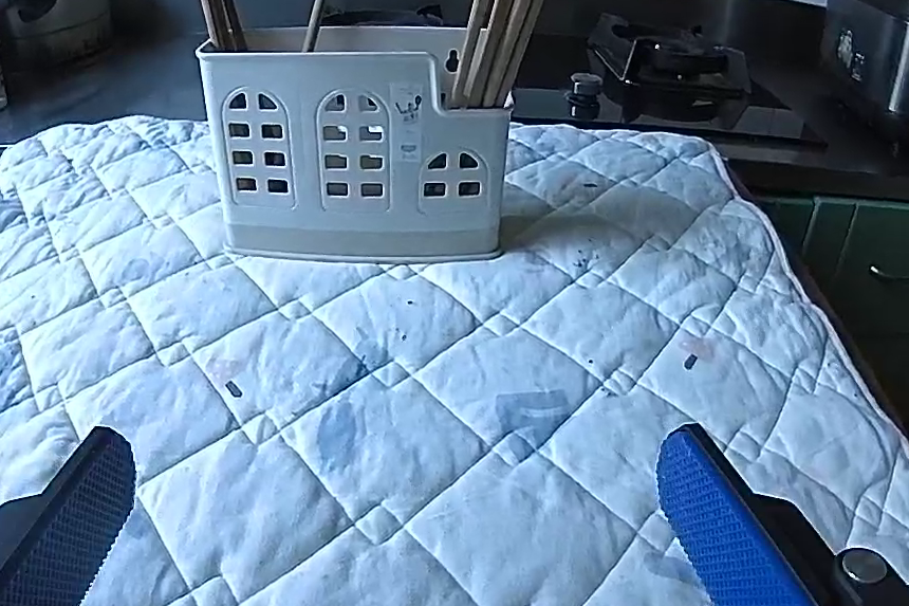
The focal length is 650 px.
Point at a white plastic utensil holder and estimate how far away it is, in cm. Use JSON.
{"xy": [342, 153], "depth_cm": 39.7}
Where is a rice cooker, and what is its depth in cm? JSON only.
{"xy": [50, 0], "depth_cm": 89.5}
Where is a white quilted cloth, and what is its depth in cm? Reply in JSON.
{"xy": [395, 535], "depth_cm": 25.9}
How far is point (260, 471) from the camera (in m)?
0.285
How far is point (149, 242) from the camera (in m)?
0.455
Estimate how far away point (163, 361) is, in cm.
35.2
